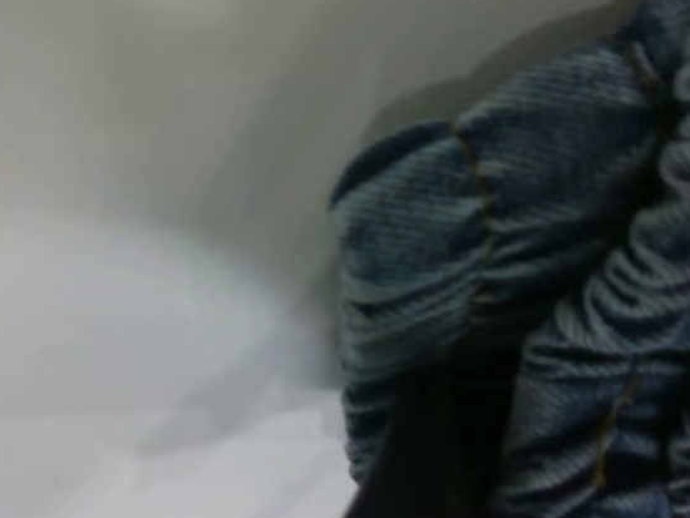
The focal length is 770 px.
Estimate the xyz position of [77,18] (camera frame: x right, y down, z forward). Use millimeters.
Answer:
(-30, -27, 87)

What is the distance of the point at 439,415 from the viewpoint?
0.108 meters

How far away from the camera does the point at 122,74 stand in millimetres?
91

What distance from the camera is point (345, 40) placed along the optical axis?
0.095m

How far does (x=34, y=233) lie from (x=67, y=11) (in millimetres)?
29

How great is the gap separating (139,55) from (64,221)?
0.024 m

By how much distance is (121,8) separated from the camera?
0.088m

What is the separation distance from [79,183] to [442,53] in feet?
0.162

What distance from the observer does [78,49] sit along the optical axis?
0.089m

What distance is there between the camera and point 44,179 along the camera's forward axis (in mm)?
95

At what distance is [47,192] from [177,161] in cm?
1.6

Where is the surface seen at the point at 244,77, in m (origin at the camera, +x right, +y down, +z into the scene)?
(-0.012, -0.022, 0.095)

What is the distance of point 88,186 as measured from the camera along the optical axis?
0.320ft

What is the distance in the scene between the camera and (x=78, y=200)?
3.86 inches

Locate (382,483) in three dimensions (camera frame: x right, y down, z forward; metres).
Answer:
(0.004, 0.026, 0.091)

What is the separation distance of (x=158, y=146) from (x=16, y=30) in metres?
0.020

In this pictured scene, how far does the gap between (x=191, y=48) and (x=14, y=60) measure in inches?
0.78

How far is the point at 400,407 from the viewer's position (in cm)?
11.1
